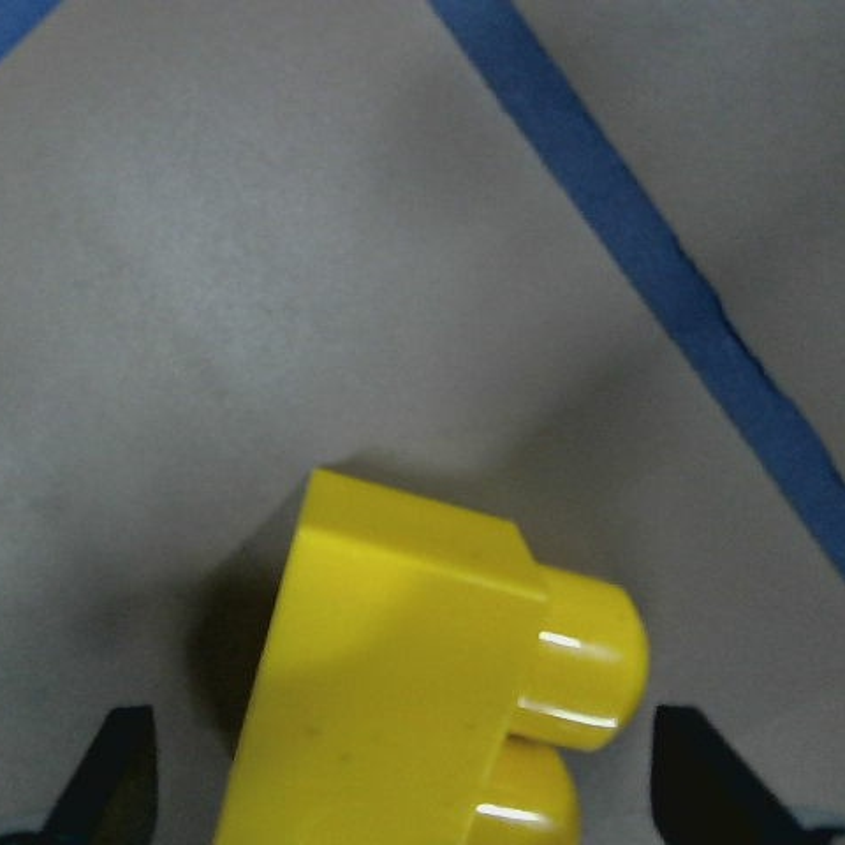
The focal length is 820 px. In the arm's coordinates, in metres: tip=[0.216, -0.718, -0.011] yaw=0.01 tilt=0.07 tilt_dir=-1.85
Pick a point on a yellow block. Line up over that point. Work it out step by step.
Yellow block: pixel (411, 685)
Going straight down, the gripper lands at: (409, 718)
Gap right in the image ≈ -0.002 m
Gap up in the image ≈ 0.028 m
Image right, in the arm's axes = (cos(yaw), sin(yaw)) = (cos(0.01), sin(0.01)) = (1.000, 0.010)
Image up, in the arm's axes = (-sin(yaw), cos(yaw)) = (-0.010, 1.000)
Move = gap right · image right + gap up · image up = -0.002 · (1.000, 0.010) + 0.028 · (-0.010, 1.000) = (-0.002, 0.028) m
New position = tip + move = (0.216, -0.718) + (-0.002, 0.028) = (0.214, -0.690) m
Length of the move = √((-0.002)² + 0.028²) = 0.028 m
Lined up before moving (within 0.02 m)? 0.028 ≥ 0.02, so no
